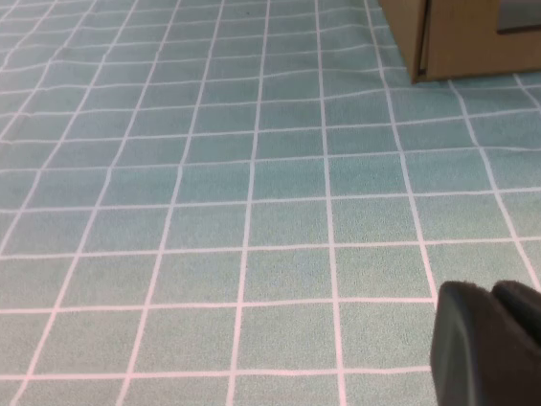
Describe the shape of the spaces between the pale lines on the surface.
They are four-sided, like squares seen at an angle.
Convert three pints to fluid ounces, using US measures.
Three US pints are 48 US fluid ounces.
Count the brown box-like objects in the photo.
Just one.
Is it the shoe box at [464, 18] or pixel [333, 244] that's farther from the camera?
shoe box at [464, 18]
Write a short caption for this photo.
A pale green checked surface stretches away toward a brown object at the top right.
